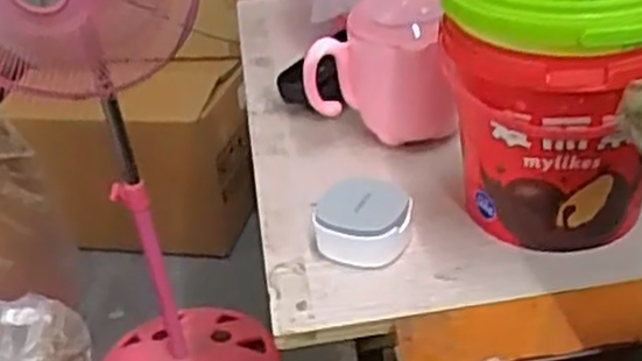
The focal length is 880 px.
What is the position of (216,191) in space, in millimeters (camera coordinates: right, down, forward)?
(-195, 21, 1647)

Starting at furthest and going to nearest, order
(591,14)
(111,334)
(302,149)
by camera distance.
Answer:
(111,334) → (302,149) → (591,14)

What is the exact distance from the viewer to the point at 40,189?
4.451ft

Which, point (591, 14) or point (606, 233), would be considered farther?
point (606, 233)

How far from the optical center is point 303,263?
0.513m

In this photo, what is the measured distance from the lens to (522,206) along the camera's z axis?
0.489 m

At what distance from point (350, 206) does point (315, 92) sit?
13.3 cm

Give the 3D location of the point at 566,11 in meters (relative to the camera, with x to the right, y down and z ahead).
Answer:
(0.115, -0.079, 0.409)

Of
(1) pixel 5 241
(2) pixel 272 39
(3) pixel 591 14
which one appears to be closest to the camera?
(3) pixel 591 14

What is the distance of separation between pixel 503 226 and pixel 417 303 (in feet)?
0.269

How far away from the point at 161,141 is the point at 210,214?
178 millimetres

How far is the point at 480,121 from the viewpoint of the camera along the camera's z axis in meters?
0.477

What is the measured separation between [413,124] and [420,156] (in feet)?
0.075

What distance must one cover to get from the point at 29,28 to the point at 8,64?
0.062 metres

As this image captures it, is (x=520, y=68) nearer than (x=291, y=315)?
Yes

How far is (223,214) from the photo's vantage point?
1.674 meters

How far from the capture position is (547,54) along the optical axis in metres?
0.425

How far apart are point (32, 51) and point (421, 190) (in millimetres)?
679

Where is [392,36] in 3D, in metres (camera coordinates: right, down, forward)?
(0.045, -0.091, 0.559)

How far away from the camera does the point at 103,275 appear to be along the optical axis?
1639 mm

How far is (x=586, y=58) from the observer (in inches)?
16.51

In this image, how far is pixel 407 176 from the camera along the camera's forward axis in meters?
0.585

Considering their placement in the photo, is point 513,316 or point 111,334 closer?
point 513,316
